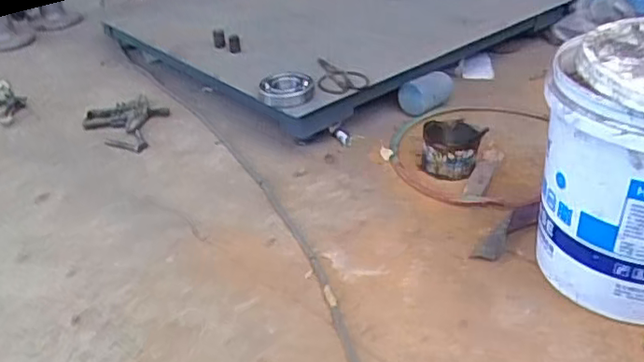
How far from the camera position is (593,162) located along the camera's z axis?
0.685 m

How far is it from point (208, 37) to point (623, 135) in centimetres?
101.6

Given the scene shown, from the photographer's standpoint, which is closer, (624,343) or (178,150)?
(624,343)

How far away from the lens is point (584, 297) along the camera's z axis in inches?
31.08

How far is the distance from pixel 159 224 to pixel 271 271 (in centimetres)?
23.6

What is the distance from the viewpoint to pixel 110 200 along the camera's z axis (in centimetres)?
106.3

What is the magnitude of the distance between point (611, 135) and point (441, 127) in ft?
1.539

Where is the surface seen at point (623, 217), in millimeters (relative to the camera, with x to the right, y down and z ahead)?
(358, 44, 699)

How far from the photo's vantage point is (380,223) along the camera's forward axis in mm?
971

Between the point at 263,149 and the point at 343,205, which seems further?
the point at 263,149

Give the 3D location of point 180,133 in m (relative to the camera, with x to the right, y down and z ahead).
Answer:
(-0.300, -0.100, 1.248)

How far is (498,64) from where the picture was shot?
148.0 cm

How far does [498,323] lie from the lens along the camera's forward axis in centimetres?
79.1

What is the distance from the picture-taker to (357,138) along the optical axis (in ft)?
3.907

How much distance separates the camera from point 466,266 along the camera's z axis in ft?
2.882

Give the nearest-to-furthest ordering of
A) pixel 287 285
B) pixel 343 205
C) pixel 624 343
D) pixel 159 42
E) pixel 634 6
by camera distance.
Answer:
pixel 624 343
pixel 287 285
pixel 343 205
pixel 159 42
pixel 634 6

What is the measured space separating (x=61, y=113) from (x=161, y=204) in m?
0.527

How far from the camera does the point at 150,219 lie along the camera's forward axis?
3.331ft

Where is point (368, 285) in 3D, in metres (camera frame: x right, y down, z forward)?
(0.067, 0.152, 0.851)

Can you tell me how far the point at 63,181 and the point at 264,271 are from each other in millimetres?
482

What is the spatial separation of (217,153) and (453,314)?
601mm

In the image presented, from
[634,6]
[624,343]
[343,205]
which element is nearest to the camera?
[624,343]

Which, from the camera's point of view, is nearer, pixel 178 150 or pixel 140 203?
pixel 140 203
